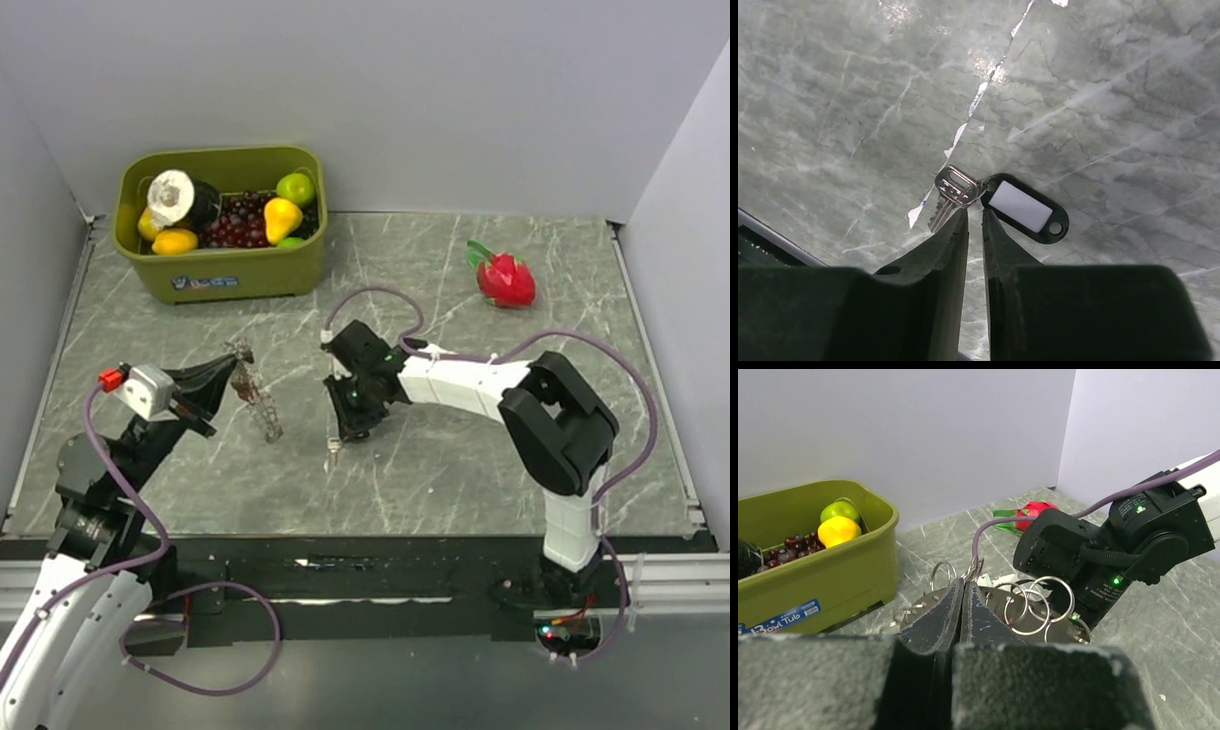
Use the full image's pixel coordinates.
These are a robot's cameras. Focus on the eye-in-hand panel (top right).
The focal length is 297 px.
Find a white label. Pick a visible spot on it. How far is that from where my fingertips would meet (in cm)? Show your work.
Where the fingertips would meet: at (974, 215), depth ≈ 14.9 cm
White label: at (1027, 208), depth ≈ 15.4 cm
Forward = object depth − fingertip depth = 15.4 − 14.9 = 0.5 cm
Right of the fingertips ≈ 2.8 cm
Down from the fingertips ≈ -0.3 cm
Total distance = √(forward² + right² + down²) = √(0.5² + 2.8² + (-0.3)²) = 2.9 cm
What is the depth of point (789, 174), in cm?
20.7
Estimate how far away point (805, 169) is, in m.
0.198
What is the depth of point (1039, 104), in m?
0.127
